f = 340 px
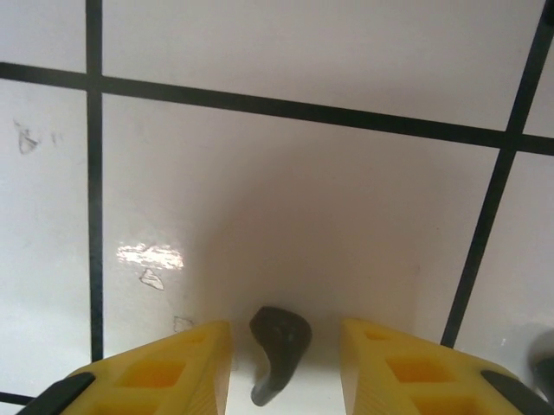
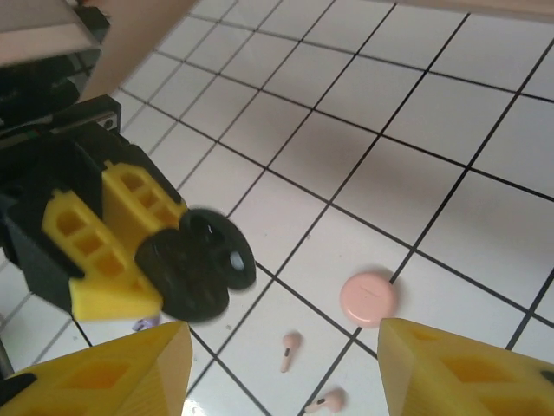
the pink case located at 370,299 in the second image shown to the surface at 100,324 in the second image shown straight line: 330 mm
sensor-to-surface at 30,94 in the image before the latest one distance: 83 mm
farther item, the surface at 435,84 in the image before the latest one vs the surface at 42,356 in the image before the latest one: the surface at 42,356 in the image before the latest one
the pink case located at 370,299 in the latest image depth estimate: 297 mm
